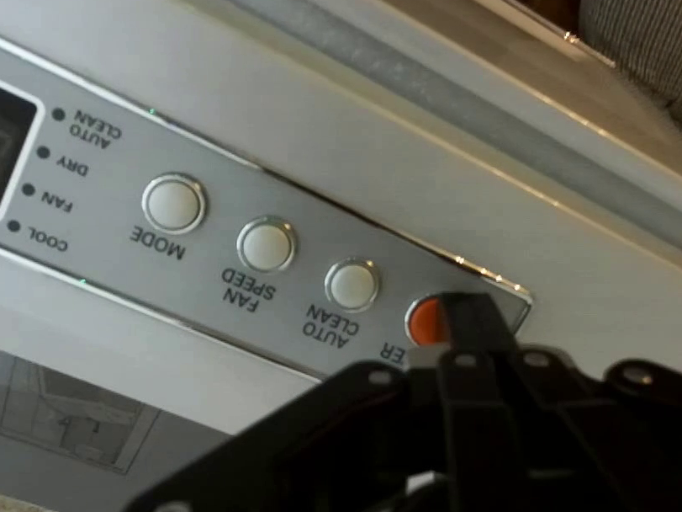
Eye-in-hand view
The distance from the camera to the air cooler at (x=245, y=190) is 157 mm.
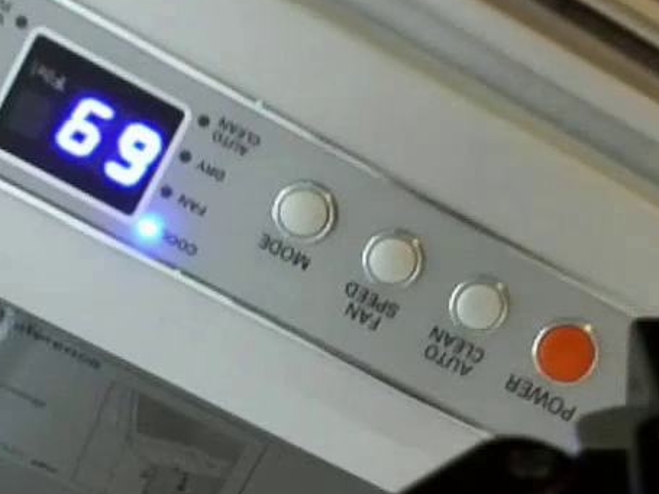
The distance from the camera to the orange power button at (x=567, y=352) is 275 mm.
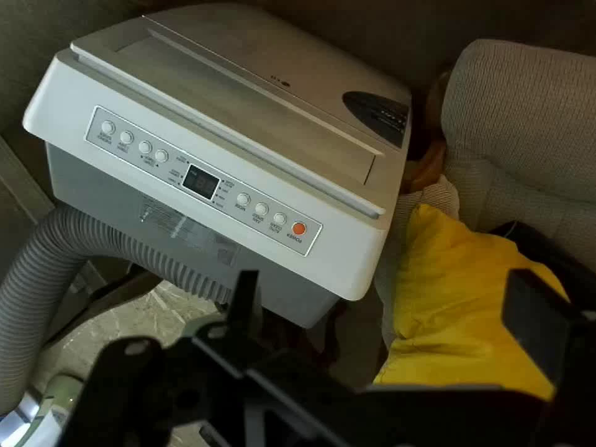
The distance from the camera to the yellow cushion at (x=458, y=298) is 645 mm.
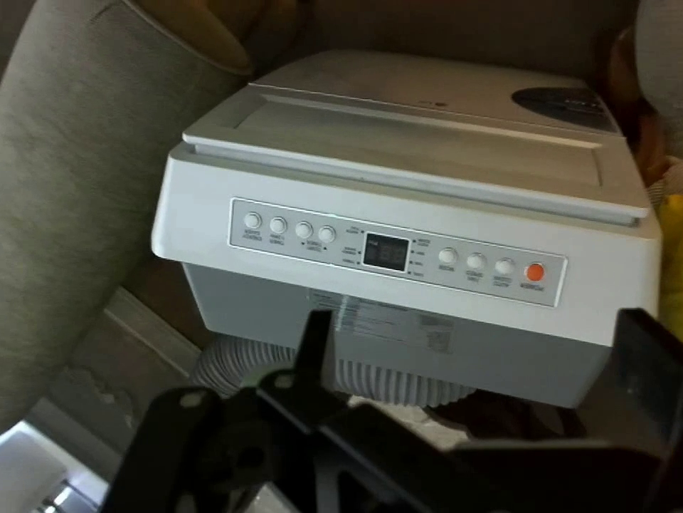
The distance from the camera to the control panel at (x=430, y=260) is 473 mm.
